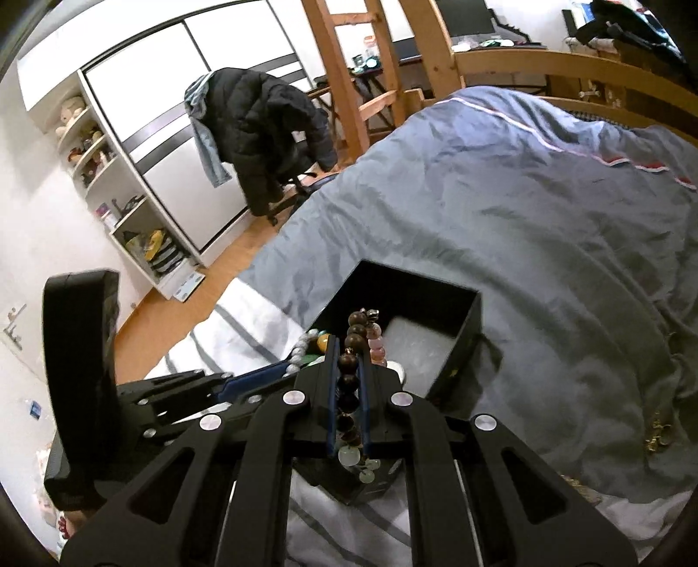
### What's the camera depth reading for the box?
Roughly 0.169 metres.

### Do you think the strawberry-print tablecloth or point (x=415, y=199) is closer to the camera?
I can't find the strawberry-print tablecloth in this picture.

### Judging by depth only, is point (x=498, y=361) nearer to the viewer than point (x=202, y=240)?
yes

